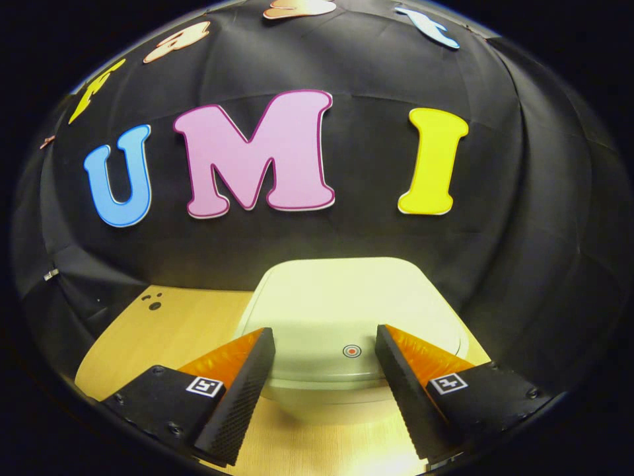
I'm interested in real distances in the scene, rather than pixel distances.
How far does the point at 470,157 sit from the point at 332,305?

520 mm

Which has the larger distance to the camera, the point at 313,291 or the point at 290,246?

The point at 290,246

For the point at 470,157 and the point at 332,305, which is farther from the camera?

The point at 470,157

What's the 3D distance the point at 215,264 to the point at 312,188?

383 mm

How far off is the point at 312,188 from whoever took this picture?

444 mm

